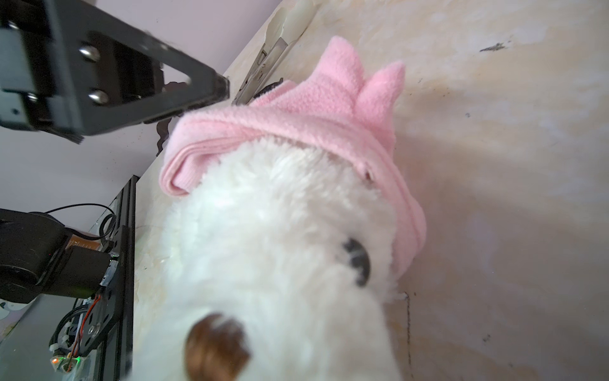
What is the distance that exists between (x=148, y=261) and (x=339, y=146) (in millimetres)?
346

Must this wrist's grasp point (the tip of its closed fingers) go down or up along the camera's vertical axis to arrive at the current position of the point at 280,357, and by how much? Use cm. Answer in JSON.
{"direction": "up", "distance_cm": 2.2}

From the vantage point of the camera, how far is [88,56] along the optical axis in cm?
11.3

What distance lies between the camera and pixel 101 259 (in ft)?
1.040

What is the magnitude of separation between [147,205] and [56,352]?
218mm

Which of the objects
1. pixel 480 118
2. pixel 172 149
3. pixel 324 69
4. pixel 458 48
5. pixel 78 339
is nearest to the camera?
pixel 172 149

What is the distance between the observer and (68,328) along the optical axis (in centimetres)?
34.2

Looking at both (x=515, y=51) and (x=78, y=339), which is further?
(x=78, y=339)

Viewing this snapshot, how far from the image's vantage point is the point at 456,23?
7.46 inches

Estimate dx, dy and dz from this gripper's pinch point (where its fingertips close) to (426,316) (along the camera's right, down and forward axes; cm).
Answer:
(6.9, 1.5, 1.6)

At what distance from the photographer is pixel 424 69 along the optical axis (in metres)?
0.186

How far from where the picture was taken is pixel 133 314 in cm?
26.4

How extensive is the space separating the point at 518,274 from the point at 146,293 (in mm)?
352

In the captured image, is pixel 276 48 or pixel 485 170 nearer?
pixel 485 170

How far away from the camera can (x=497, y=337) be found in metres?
0.094

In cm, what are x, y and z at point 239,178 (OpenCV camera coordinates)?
(-1.8, -0.1, 6.8)

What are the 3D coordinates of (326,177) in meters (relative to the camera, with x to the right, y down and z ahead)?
(0.009, -0.001, 0.064)

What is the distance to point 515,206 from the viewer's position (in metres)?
0.110

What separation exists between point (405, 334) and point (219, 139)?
128 millimetres

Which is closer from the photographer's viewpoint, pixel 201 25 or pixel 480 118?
pixel 480 118

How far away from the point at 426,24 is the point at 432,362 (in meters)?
0.257

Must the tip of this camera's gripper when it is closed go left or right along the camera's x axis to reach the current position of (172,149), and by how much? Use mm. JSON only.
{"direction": "left", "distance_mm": 52}

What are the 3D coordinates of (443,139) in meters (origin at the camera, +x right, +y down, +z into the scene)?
(0.102, -0.026, 0.147)

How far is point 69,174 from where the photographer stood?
0.519 metres

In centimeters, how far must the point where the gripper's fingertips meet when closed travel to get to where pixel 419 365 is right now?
7.0

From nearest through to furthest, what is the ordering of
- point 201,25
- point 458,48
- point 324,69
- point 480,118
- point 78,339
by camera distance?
point 324,69
point 480,118
point 458,48
point 78,339
point 201,25

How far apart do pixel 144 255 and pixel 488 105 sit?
0.426m
